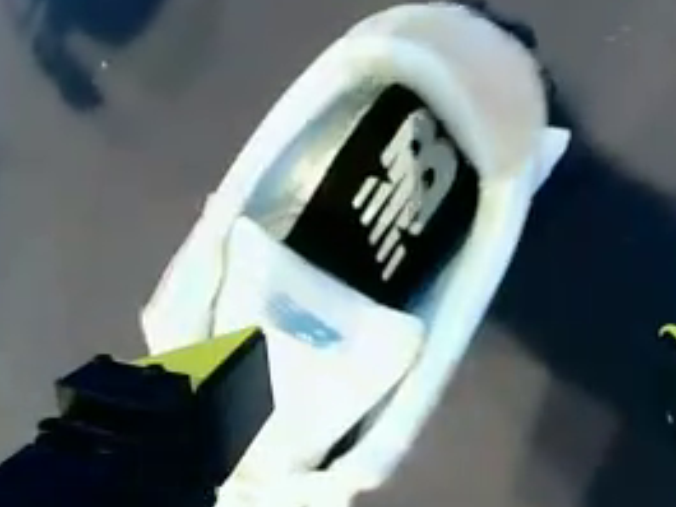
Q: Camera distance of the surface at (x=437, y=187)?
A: The range from the camera to the surface at (x=437, y=187) is 188 mm.
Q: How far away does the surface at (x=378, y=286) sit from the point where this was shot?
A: The estimated depth of the surface at (x=378, y=286) from the camera is 204 mm.
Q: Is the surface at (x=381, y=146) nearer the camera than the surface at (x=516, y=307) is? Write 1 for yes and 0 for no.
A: 1
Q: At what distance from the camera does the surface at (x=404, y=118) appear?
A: The range from the camera to the surface at (x=404, y=118) is 188 mm.
